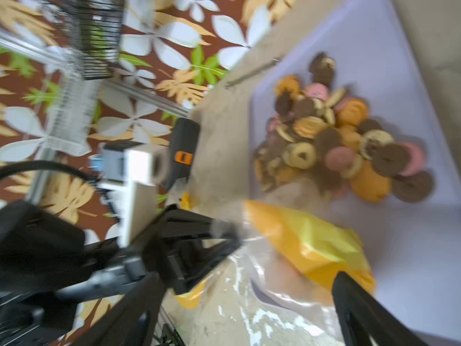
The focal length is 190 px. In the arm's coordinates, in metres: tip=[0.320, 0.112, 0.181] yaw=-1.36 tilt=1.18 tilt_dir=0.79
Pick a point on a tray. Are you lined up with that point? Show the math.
Tray: at (440, 287)
Where the gripper would land if lowered vertically: (384, 275)
Gap right in the picture ≈ 0.037 m
Gap up in the picture ≈ -0.007 m
Picture right, in the arm's axes = (cos(yaw), sin(yaw)) = (cos(-1.36), sin(-1.36)) = (0.209, -0.978)
Picture up, in the arm's axes = (-sin(yaw), cos(yaw)) = (0.978, 0.209)
Move = gap right × picture right + gap up × picture up = 0.037 × (0.209, -0.978) + (-0.007) × (0.978, 0.209) = (0.001, -0.038) m
Target = tip + move = (0.320, 0.112) + (0.001, -0.038) = (0.321, 0.074) m
Length of the move = √(0.001² + (-0.038)²) = 0.038 m
Lined up (within 0.02 m)? 0.038 ≥ 0.02, so no
